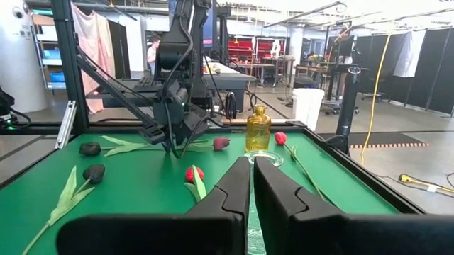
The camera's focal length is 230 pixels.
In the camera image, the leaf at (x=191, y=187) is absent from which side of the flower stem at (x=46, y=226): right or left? left
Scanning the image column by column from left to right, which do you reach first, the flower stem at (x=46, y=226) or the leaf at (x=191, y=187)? the flower stem
